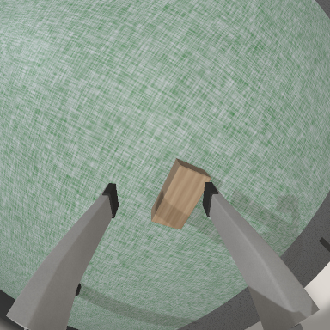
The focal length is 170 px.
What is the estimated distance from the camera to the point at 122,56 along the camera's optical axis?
0.155 metres

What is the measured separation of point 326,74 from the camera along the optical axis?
171 mm

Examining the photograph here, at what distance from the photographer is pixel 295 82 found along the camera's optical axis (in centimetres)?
17.5

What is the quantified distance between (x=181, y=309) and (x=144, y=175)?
0.403m

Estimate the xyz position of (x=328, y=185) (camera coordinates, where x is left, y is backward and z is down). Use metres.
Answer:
(-0.366, -0.246, 0.045)

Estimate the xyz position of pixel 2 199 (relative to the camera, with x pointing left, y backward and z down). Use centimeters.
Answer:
(28.6, -19.4, 6.2)

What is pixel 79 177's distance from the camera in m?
0.194

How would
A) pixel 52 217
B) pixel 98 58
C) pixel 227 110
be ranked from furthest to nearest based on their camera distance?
pixel 52 217 > pixel 227 110 > pixel 98 58

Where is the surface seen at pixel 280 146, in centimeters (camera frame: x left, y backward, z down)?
(-16.9, -20.5, -2.7)

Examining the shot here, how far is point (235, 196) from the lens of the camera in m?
0.222

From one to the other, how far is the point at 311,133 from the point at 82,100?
1.127 feet

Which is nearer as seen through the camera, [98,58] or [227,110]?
[98,58]

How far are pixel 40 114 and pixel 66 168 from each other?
0.261 feet

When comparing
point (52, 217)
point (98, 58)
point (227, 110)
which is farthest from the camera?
point (52, 217)

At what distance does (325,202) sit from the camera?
1.226 metres

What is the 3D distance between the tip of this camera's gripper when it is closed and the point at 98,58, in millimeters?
163

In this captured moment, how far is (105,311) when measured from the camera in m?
0.318

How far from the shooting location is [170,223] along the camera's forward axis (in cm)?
19.2

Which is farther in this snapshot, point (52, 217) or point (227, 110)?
point (52, 217)

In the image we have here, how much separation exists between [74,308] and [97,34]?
62.5 centimetres

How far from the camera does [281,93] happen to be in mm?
180

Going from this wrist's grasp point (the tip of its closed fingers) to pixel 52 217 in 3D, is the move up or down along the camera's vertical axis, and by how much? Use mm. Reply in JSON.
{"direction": "down", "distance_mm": 56}

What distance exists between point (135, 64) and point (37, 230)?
299 mm

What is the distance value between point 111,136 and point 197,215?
15.6 cm

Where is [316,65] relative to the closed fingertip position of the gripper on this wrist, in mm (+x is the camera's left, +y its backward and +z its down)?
(-263, -20, -196)

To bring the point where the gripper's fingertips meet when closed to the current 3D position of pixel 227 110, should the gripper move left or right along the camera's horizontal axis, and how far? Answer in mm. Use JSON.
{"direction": "right", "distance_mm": 78}
